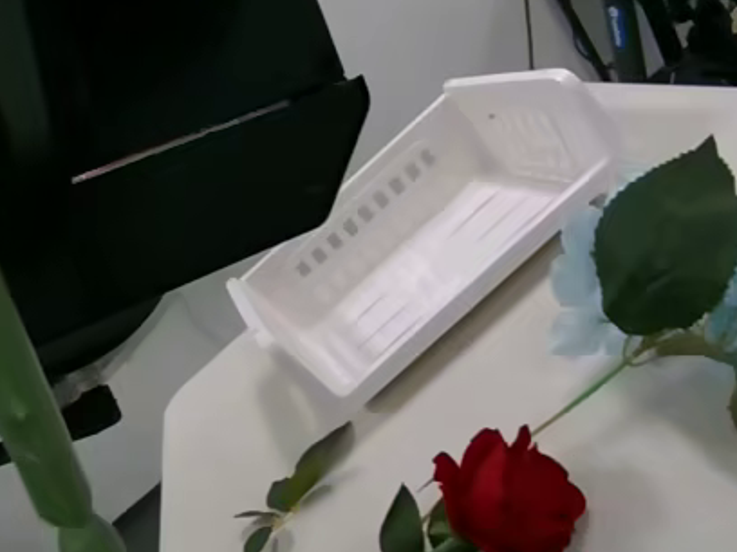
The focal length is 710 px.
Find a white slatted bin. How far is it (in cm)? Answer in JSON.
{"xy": [438, 228], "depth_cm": 83.7}
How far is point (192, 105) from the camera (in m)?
0.107
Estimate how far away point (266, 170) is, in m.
0.105
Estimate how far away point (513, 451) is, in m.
0.409
